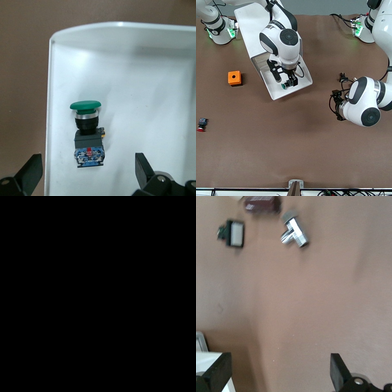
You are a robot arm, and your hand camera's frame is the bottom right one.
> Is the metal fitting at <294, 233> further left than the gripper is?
No
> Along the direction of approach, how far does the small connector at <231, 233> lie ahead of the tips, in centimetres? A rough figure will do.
17
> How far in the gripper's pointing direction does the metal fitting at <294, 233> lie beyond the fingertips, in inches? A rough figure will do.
5
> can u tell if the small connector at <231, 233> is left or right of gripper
left
